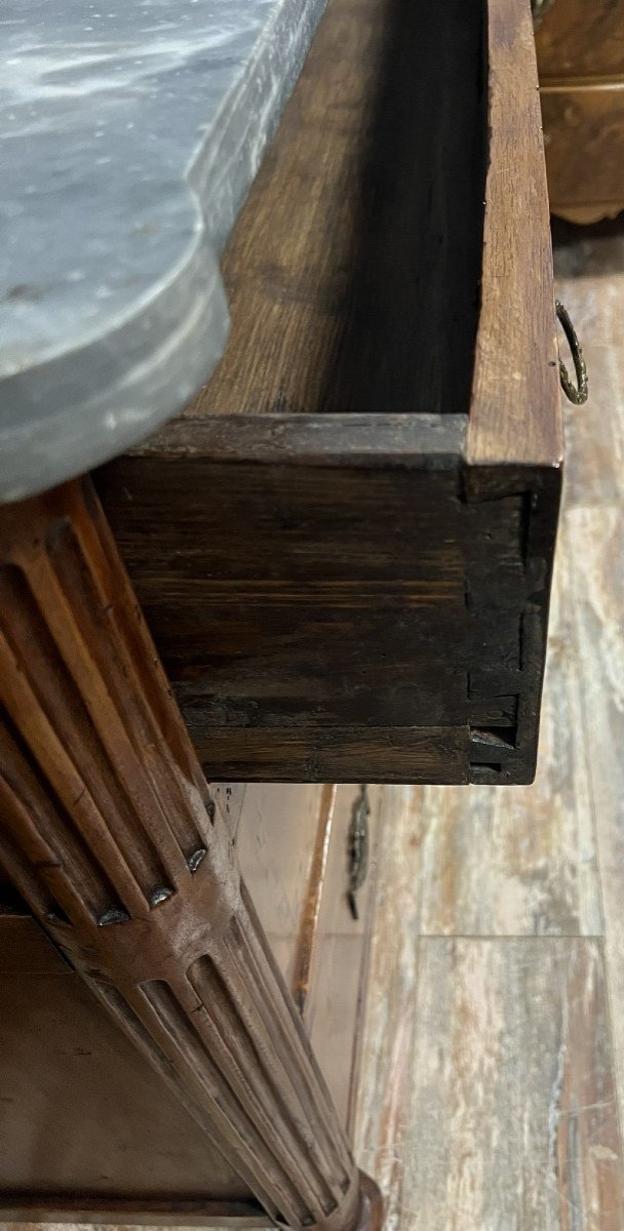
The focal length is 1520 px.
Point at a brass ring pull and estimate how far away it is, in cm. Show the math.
Location: (578, 361)
Endpoints: (557, 300), (579, 405)
Apparent size = sqrt((579 - 557)^2 + (405 - 300)^2) = 107 px
Real size ≈ 3.9 cm
Depth = focal length * real size / apparent size = 1520 * 3.9 / 107 = 55.4 cm
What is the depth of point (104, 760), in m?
0.47
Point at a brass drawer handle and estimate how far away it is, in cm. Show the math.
Location: (358, 848)
Endpoints: (353, 917), (362, 786)
Apparent size = sqrt((362 - 353)^2 + (917 - 786)^2) = 131 px
Real size ≈ 7.3 cm
Depth = focal length * real size / apparent size = 1520 * 7.3 / 131 = 84.7 cm
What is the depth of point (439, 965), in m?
0.85
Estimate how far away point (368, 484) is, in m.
0.44
